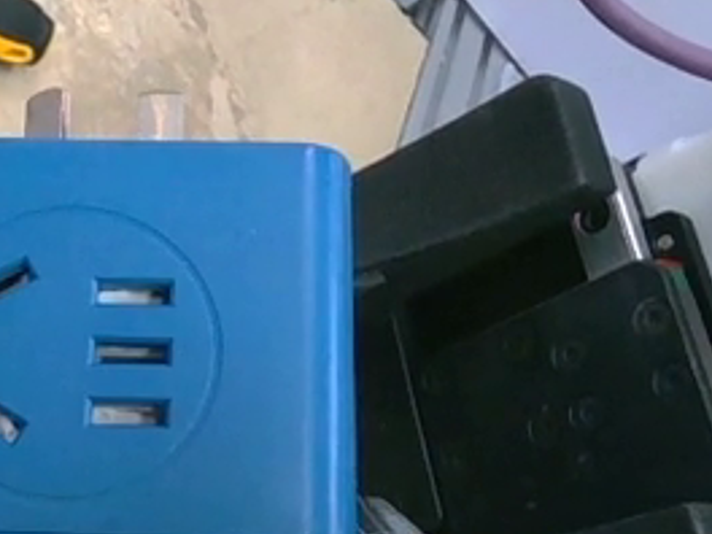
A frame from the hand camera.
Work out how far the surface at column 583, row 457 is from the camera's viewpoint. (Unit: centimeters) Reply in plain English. The estimated depth of the surface at column 583, row 457 from the camera is 19 centimeters.
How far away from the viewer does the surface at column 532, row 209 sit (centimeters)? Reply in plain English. Measured from the camera, the surface at column 532, row 209 is 19 centimeters away.
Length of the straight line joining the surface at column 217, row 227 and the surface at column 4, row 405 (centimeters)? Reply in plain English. The real-world distance between the surface at column 217, row 227 and the surface at column 4, row 405 is approximately 3 centimeters.
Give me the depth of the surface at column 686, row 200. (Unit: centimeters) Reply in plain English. The surface at column 686, row 200 sits 20 centimeters from the camera.
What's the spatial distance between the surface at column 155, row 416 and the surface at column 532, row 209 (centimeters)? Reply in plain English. The estimated distance from the surface at column 532, row 209 to the surface at column 155, row 416 is 9 centimeters.
